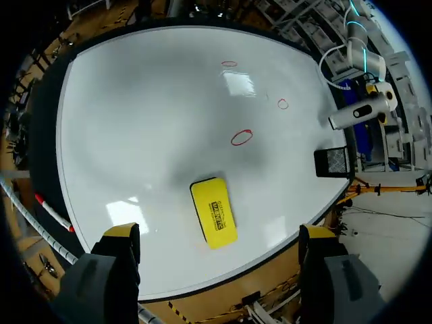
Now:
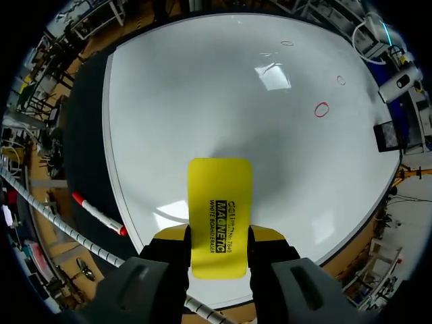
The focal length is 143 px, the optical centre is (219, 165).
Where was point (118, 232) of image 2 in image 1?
[68, 230]
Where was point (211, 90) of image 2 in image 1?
[134, 117]
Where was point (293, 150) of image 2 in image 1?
[198, 177]
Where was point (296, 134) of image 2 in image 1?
[204, 162]
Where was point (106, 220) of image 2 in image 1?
[60, 219]
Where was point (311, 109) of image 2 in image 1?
[228, 137]
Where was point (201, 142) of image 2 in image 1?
[120, 165]
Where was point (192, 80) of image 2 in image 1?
[121, 106]
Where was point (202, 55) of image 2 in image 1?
[137, 78]
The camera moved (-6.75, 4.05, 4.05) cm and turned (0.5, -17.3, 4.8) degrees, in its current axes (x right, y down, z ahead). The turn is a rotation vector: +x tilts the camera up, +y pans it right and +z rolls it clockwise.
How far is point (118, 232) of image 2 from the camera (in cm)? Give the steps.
In image 1: (68, 230)
Lens distortion: too large to triangulate
Depth ≈ 15.5 cm
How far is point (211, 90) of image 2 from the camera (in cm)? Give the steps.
In image 1: (134, 117)
Lens distortion: too large to triangulate
Depth ≈ 18.0 cm
